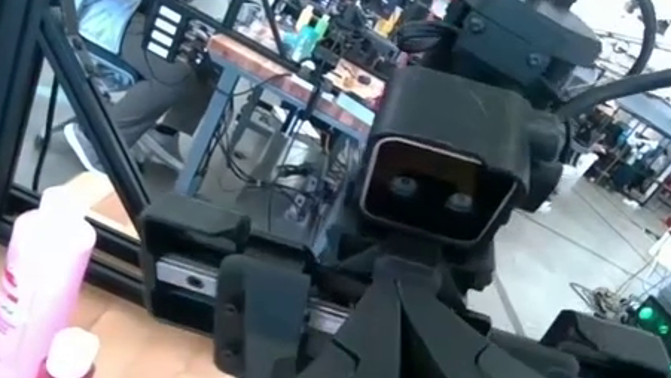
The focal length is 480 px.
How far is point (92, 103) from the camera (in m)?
0.413
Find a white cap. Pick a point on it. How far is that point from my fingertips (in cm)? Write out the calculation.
Where the fingertips would meet: pixel (400, 302), depth ~ 10.9 cm
White cap: pixel (76, 344), depth ~ 30.9 cm
Ahead = object depth - fingertip depth = 30.9 - 10.9 = 20.0 cm
Right of the fingertips ~ -18.9 cm
Down from the fingertips ~ 6.2 cm
Straight-line distance = sqrt(ahead**2 + right**2 + down**2) = sqrt(20.0**2 + (-18.9)**2 + 6.2**2) = 28.2 cm
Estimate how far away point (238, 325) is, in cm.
16.1
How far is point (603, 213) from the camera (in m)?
4.800
